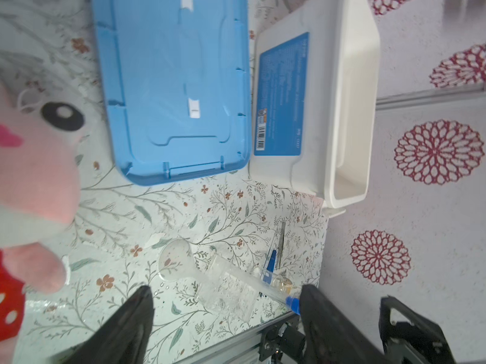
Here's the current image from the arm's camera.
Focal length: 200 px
### If this photo were rotated a quarter turn clockwise, would the blue printed label @ (284,61) end up below or above the pink plush @ (16,172)?
[A] above
[B] below
[B] below

### If a zoomed-in crop is centered on the pink plush @ (16,172) and I want it on the blue lid @ (172,47) instead, which way do I slide the crop, left or right?
[A] right
[B] left
[A] right

### Camera's-eye view: which sideways move, left or right, would risk hitting the blue printed label @ (284,61)?
[A] right
[B] left
[A] right

### Which direction, left or right, would you tug the white bin @ (328,170) to get it nearer the middle of the image?
[A] left
[B] right
[A] left

